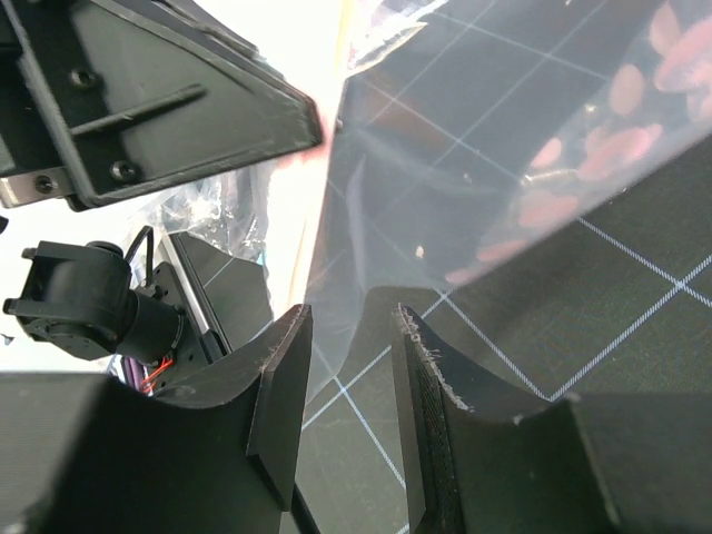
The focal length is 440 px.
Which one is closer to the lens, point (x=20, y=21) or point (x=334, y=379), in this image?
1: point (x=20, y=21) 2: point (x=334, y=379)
1
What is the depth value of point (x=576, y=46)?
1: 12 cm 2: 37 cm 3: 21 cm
2
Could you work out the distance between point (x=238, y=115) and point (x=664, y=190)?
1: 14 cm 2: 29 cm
2
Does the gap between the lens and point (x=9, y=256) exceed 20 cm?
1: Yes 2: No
1
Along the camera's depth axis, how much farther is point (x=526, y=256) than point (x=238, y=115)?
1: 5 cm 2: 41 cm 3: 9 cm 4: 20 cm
4
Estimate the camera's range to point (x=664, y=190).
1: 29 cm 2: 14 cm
1
